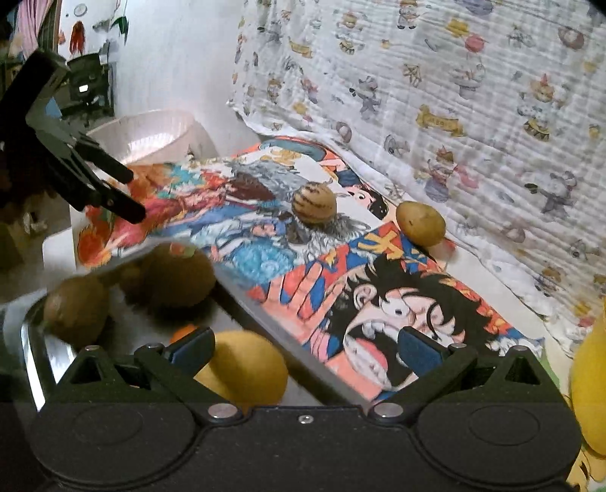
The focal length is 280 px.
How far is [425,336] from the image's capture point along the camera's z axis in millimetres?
109

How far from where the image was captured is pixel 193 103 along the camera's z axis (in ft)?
2.872

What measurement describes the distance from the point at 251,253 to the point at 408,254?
0.633ft

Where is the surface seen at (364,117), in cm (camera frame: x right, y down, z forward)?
(9.4, -23.2, 40.9)

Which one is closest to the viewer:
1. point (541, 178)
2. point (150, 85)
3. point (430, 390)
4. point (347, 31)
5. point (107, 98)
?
point (430, 390)

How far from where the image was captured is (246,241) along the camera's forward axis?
0.308 m

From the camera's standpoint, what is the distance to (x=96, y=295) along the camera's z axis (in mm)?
182

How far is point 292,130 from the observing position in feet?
1.770

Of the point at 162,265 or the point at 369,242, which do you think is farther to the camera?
the point at 369,242

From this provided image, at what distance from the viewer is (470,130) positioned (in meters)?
0.298

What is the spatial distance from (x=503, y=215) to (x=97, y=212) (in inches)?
20.24

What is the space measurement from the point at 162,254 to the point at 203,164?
0.242 metres

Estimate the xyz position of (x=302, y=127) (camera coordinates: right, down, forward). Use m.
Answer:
(-0.008, -0.266, 0.520)

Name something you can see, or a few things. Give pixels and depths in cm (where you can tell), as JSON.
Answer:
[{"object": "striped round fruit", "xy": [313, 203], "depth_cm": 32.5}, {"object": "tray", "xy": [34, 341]}, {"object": "tan oval fruit", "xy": [420, 223], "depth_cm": 33.1}, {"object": "cartoon-print mat", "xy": [379, 288], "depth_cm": 29.4}]

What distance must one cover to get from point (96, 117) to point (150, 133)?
3001 millimetres

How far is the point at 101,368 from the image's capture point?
0.060 meters

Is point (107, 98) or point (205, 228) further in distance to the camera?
point (107, 98)

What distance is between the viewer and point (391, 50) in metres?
0.320
